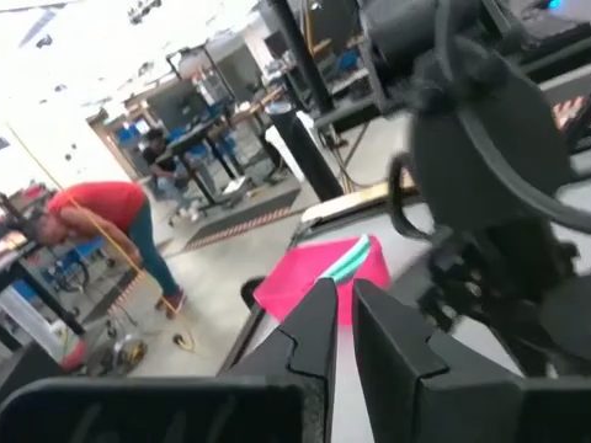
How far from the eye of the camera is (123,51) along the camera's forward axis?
4892 millimetres

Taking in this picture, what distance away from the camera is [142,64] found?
4956mm

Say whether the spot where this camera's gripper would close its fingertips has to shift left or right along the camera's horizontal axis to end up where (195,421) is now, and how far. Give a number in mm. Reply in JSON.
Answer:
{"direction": "left", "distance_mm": 22}

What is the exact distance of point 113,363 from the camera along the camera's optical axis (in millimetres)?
2830

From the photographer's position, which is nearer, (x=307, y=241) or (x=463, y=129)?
(x=463, y=129)

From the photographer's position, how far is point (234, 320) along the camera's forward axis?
8.347 feet

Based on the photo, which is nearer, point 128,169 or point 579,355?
point 579,355

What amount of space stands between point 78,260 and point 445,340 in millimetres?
4196

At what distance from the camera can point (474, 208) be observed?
171 millimetres

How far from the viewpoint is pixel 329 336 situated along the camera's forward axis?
7.1cm

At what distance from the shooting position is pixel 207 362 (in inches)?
90.24

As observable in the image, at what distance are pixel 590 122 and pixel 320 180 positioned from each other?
1592 mm

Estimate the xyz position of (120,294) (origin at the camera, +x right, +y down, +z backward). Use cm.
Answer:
(-172.9, 72.4, -396.5)

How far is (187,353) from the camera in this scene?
2.49 metres

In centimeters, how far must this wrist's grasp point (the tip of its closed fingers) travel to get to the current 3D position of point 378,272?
47.1

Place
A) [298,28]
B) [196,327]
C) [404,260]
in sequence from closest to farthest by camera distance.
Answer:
[404,260]
[298,28]
[196,327]

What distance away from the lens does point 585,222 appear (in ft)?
0.45

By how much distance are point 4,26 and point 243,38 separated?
2577 millimetres

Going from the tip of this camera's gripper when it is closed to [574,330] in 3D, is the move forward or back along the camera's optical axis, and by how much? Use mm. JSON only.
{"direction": "forward", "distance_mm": 58}

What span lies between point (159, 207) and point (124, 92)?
4.930ft

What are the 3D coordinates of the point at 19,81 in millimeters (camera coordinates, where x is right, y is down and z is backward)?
(-3139, -1587, -4597)

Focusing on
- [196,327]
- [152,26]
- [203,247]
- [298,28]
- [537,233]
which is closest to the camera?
[537,233]

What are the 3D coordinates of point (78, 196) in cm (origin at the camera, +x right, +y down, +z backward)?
(-137.7, -15.9, -255.8)

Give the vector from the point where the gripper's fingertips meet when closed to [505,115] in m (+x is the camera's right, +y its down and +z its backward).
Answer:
(0.071, -0.063, -0.049)

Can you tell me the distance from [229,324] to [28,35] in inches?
166.00

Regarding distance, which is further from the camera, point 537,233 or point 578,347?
point 537,233

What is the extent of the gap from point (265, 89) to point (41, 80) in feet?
8.53
